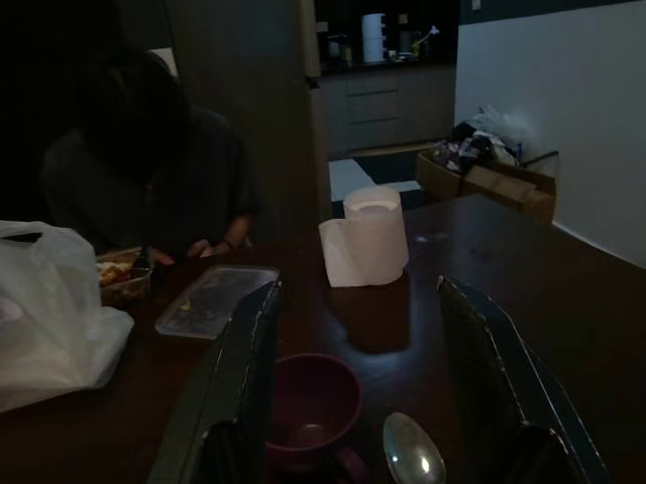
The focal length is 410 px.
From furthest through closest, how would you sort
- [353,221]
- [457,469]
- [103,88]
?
[103,88] → [353,221] → [457,469]

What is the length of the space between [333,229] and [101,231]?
593mm

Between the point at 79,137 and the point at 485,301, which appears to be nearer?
the point at 485,301

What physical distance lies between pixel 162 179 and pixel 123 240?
0.17 meters

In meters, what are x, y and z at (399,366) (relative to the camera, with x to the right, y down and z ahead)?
(0.074, 0.128, 0.419)

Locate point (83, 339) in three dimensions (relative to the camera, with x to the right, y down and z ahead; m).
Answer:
(-0.250, 0.100, 0.419)

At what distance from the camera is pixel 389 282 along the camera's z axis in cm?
56.1

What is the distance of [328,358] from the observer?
1.124ft

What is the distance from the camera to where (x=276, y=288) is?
0.10 meters

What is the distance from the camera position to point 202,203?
914mm

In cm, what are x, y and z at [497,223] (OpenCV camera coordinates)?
(29.1, -3.2, 69.6)

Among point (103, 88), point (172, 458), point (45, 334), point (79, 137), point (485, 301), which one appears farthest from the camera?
point (79, 137)

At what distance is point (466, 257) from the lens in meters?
0.60

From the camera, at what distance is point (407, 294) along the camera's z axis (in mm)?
533

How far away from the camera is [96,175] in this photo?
840 mm

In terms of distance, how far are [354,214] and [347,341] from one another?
0.538ft

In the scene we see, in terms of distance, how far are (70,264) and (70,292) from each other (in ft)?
0.10

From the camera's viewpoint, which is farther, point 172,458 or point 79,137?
point 79,137

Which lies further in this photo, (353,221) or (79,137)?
(79,137)

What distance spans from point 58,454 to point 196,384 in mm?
400

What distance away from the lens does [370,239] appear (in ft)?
1.74

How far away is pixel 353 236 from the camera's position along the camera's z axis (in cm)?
53.8

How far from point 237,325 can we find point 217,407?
2.0cm
